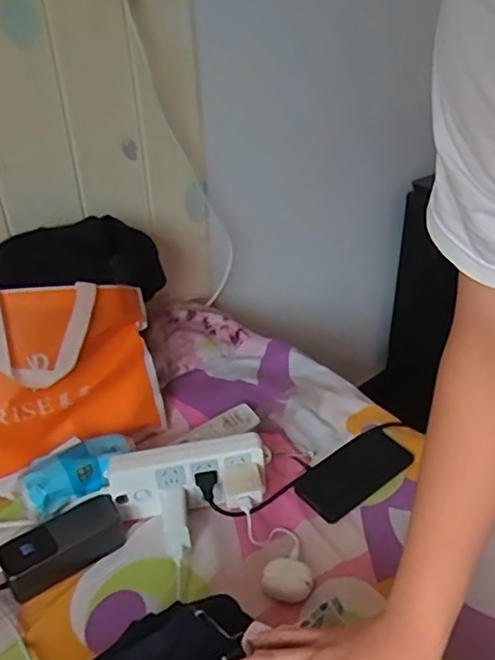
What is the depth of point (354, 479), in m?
0.821
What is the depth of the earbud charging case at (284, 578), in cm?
68.4
